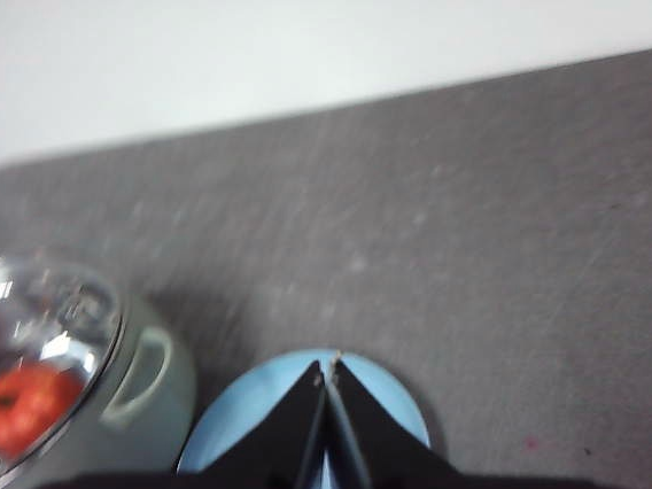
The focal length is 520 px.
To center the blue plate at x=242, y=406 on the tool axis, the gripper moves 7.3 centimeters left and 19.8 centimeters down.
The fingertips would draw even with the blue plate after a forward move of 26.2 centimeters.
With the gripper as reference, the lid sits to the left.
